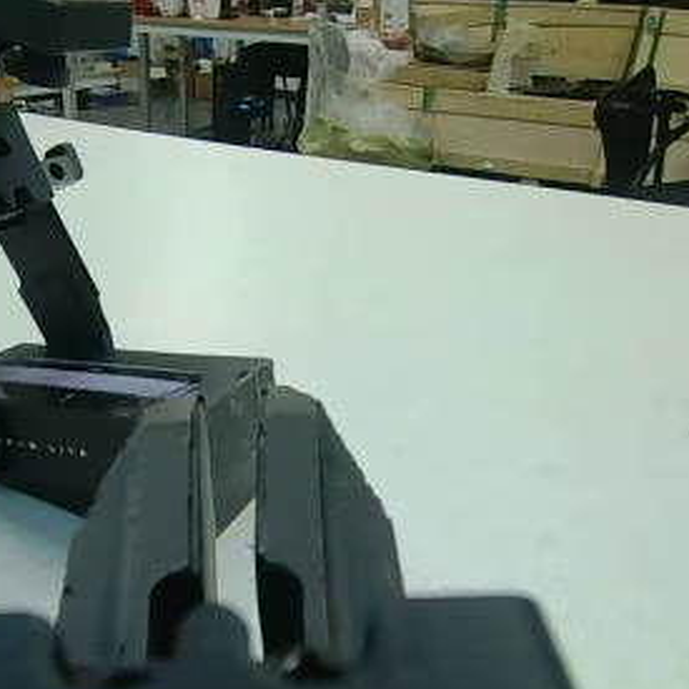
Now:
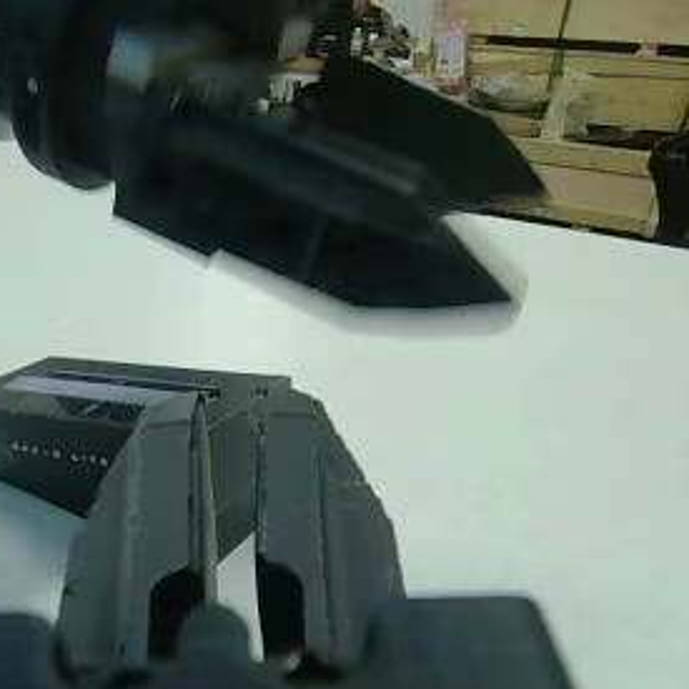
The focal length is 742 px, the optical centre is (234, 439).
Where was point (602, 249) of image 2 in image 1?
[556, 204]
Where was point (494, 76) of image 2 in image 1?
[439, 29]
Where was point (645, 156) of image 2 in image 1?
[590, 106]
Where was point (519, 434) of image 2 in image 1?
[494, 396]
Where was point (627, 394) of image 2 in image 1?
[595, 350]
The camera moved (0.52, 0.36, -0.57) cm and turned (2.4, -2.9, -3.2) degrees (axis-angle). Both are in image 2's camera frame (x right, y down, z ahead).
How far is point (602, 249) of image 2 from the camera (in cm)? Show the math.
In image 1: (556, 204)
Lens distortion: small
With the camera's turn undone = (556, 204) rotated by (-2.4, 2.9, 3.2) degrees = (610, 252)
Disparity in x = 610 - 602 = 8 px, too small to triangulate
Depth by eye ≈ 60.0 cm
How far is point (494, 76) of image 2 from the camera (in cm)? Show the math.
In image 1: (439, 29)
Lens distortion: small
With the camera's turn undone = (439, 29) rotated by (-2.4, 2.9, 3.2) degrees = (497, 75)
Disparity in x = 497 - 494 = 3 px, too small to triangulate
Depth by eye ≈ 292.1 cm
